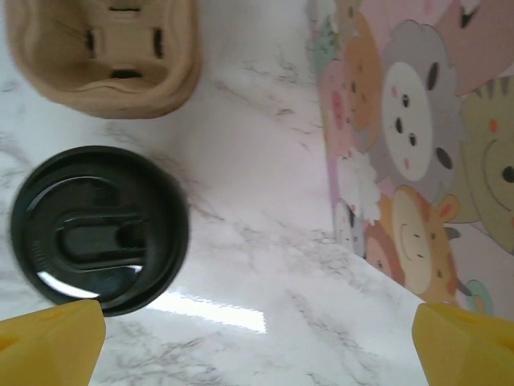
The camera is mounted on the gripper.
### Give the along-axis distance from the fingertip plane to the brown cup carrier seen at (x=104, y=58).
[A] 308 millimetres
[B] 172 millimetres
[B]

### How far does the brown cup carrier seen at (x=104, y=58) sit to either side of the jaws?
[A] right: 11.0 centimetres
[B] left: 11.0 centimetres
[B]

